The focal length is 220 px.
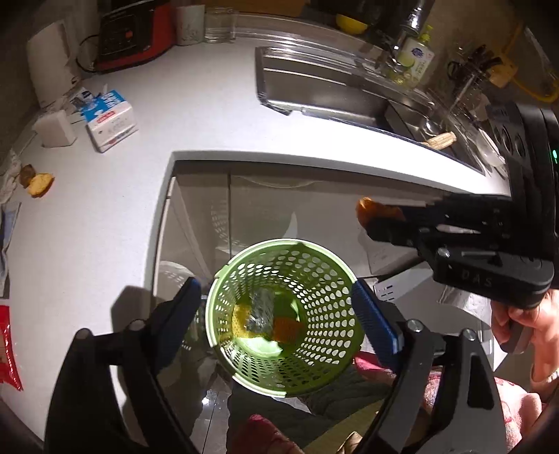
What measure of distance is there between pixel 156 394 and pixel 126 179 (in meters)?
0.226

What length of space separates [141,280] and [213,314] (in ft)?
0.525

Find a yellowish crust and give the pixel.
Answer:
[40,181]

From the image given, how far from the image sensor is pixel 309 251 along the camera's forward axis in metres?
0.377

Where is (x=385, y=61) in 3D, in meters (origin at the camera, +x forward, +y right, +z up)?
(0.506, 0.386, 0.583)

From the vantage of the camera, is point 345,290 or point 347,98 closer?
point 345,290

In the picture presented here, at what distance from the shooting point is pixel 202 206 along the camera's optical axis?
0.354 meters

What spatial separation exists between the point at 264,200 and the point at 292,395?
0.316 meters

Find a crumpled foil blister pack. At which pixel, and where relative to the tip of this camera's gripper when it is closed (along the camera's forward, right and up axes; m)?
(260, 308), offset (0.388, -0.037, -0.171)

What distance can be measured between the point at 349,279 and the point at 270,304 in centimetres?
24.9

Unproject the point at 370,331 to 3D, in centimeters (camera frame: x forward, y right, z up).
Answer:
(8.5, 4.5, -4.9)

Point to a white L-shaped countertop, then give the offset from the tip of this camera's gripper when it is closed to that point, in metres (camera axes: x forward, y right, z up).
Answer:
(104, 227), offset (0.035, -0.170, 0.035)

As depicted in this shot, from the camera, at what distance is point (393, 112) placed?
1.871 feet

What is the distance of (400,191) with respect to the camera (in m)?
0.336

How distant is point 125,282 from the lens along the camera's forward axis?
0.149m

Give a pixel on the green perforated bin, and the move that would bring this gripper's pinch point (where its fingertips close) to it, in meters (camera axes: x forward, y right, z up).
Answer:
(335, 345), offset (0.224, 0.114, -0.190)

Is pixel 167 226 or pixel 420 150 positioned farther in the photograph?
pixel 420 150

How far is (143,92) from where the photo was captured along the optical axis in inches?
10.93

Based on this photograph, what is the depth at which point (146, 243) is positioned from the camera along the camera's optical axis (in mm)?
169

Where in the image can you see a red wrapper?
(8, 345)

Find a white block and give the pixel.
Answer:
(56, 127)

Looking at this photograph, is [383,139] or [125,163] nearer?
[125,163]

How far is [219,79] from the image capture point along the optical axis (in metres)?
0.317
